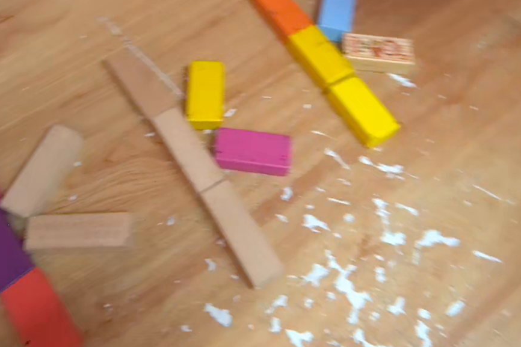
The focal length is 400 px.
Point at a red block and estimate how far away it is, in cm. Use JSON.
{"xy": [41, 319], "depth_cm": 26.7}
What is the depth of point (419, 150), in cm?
33.8
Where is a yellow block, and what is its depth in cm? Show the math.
Location: (354, 101)
Edge pixels: (339, 82), (386, 140)
Span in the image = √((386 − 339)² + (140 − 82)²) = 75 px
Physical span ≈ 6.1 cm
Depth = focal length × physical span / span in the image = 400 × 6.1 / 75 = 32.5 cm
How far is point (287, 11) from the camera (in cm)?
39.0
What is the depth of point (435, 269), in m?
0.295
